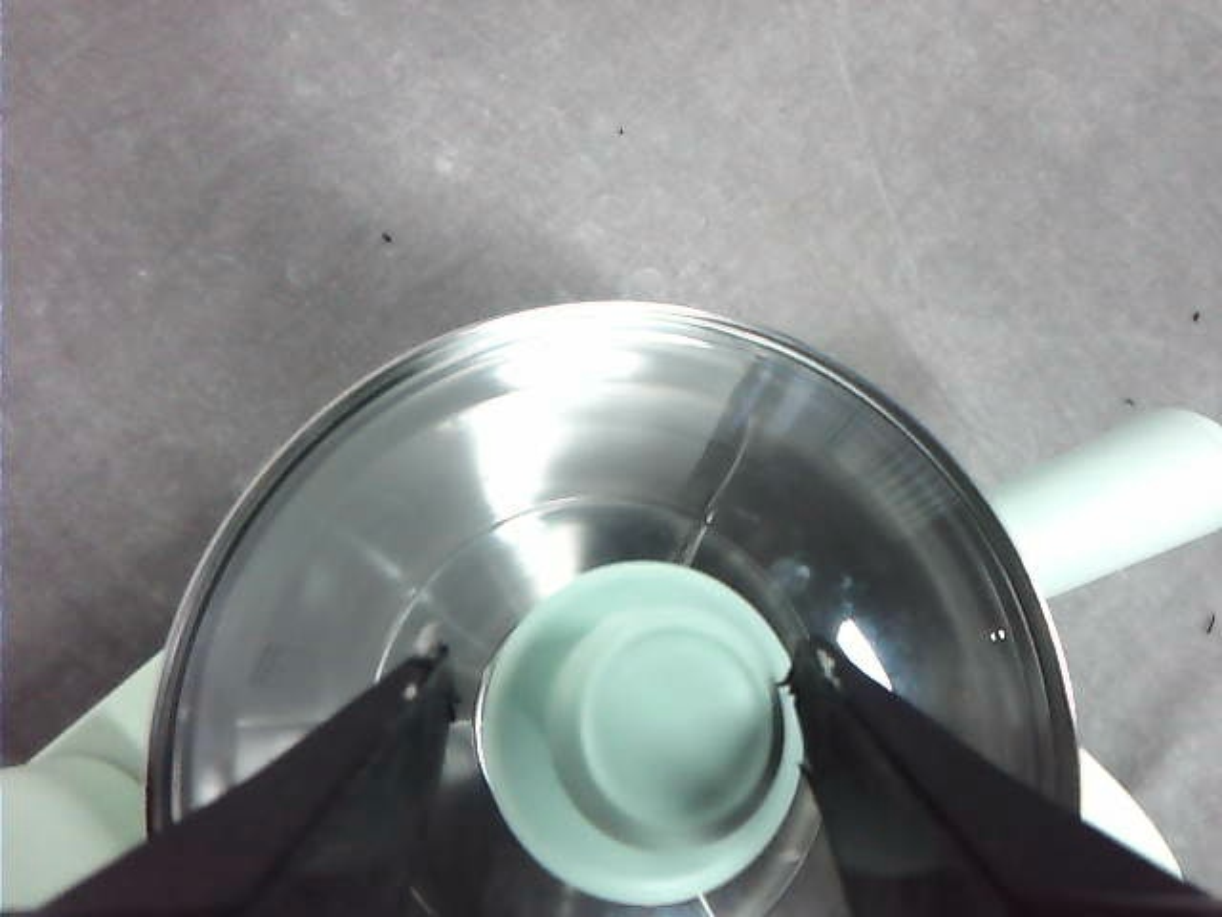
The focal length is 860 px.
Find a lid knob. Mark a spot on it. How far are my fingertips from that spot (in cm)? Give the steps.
Where the fingertips would meet: pixel (632, 667), depth ~ 12.3 cm
Lid knob: pixel (646, 730), depth ~ 11.0 cm
Forward = object depth - fingertip depth = 11.0 - 12.3 = -1.3 cm
Right of the fingertips ~ 0.2 cm
Down from the fingertips ~ 0.5 cm
Straight-line distance = sqrt(forward**2 + right**2 + down**2) = sqrt((-1.3)**2 + 0.2**2 + 0.5**2) = 1.4 cm
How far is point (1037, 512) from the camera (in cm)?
19.9
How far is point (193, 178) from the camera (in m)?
0.328
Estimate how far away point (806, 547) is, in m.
0.178
